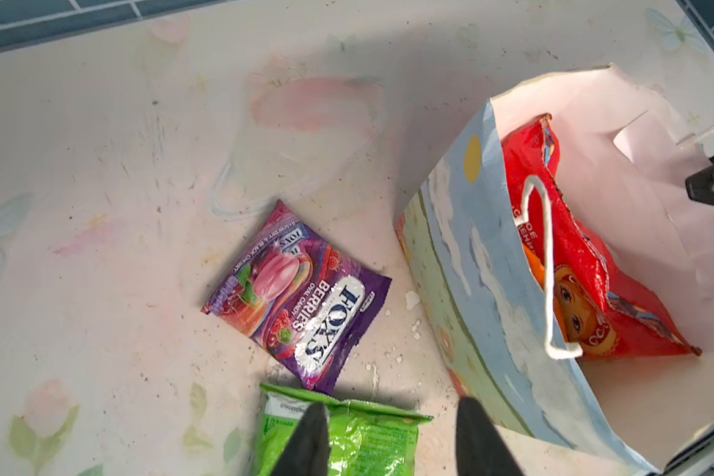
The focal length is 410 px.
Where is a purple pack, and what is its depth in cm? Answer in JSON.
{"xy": [299, 292], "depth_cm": 43.2}
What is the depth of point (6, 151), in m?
0.48
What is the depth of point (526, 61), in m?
0.63
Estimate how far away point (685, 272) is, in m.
0.30
